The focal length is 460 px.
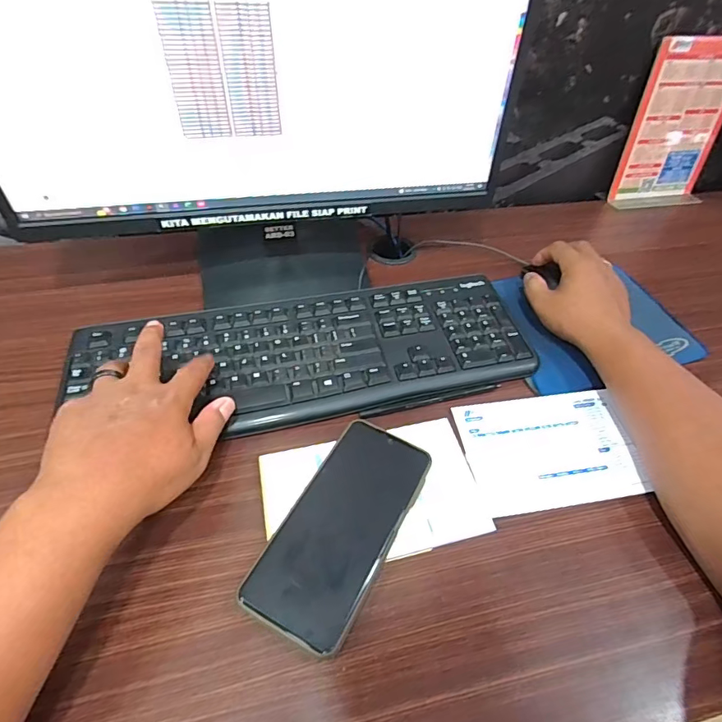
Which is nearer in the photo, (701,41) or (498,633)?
(498,633)

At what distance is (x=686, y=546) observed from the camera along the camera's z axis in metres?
0.34

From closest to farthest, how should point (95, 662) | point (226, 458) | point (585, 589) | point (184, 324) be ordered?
point (95, 662) → point (585, 589) → point (226, 458) → point (184, 324)

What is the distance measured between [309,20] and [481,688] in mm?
591

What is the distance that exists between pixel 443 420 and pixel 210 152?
37.8cm

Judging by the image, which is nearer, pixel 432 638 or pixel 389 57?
pixel 432 638

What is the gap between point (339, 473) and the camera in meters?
0.37

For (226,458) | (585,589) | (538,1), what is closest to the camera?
(585,589)

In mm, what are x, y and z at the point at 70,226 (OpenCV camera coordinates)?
(-286, -133, 472)

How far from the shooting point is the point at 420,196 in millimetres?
525

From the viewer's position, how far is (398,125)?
52.1cm

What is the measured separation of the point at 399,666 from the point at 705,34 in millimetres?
795

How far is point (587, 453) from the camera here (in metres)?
0.40

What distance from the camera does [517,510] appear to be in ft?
1.20

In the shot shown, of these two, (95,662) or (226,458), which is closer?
(95,662)

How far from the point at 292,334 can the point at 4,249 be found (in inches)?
16.05

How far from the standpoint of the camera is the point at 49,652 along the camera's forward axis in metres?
0.25

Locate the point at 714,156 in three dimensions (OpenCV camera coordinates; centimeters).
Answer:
(65.1, -37.6, 82.4)

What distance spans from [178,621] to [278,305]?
0.30 metres

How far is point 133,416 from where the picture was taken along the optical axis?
0.32 m

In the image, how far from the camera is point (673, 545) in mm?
345

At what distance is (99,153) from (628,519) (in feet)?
1.89

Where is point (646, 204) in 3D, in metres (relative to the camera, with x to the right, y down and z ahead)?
(0.459, -0.251, 0.722)
